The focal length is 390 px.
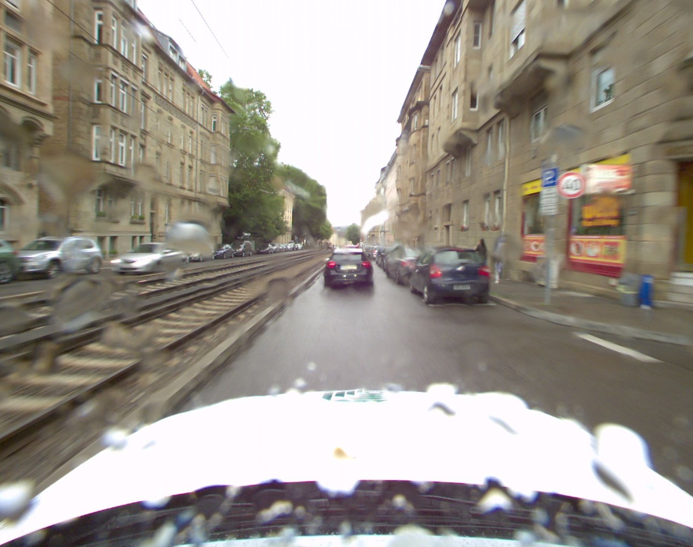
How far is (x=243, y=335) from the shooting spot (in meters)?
6.29

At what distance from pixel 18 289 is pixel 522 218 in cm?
1713

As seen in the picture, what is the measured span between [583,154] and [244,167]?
52853 mm

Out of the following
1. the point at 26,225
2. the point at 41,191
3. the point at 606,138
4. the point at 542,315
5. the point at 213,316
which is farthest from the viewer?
the point at 41,191

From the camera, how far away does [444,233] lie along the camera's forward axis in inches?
1057

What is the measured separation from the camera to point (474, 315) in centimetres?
846

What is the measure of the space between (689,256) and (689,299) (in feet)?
18.5

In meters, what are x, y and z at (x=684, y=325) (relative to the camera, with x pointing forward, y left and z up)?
(6.64, -5.72, -0.85)

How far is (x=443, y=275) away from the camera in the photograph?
9749 mm

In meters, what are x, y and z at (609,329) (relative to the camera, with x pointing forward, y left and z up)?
(6.61, -4.42, -0.91)

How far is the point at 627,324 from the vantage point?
21.5 feet

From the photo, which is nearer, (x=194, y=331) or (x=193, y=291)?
(x=194, y=331)

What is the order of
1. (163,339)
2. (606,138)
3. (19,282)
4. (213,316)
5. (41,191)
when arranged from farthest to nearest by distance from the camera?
(41,191), (19,282), (606,138), (213,316), (163,339)

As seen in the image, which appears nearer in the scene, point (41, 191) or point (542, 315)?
point (542, 315)

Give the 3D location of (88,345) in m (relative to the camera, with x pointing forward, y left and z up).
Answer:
(5.93, 3.85, -1.05)

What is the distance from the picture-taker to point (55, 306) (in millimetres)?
9216

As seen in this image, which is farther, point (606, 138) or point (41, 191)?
point (41, 191)

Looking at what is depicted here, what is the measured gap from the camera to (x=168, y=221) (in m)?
35.1

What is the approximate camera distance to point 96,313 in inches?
303

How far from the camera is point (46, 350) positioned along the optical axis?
5367mm

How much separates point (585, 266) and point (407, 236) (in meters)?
33.9

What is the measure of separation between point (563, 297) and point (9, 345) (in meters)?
10.7

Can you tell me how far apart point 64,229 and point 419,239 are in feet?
92.6
